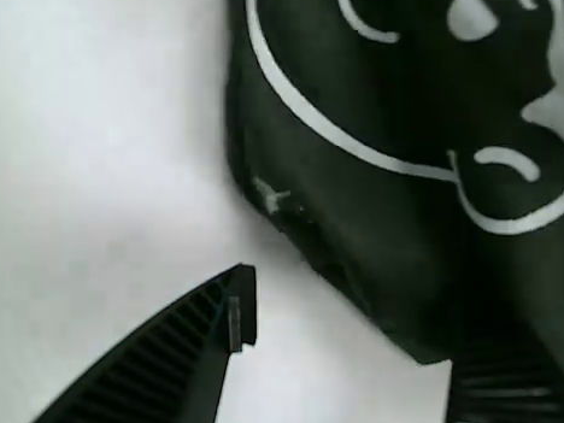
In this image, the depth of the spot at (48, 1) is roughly 6.5 in.
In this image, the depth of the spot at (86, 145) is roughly 6.9 in.
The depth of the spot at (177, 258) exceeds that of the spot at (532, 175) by 2.9 in.
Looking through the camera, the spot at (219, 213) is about 6.9 in away.
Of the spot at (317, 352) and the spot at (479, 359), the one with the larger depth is the spot at (317, 352).
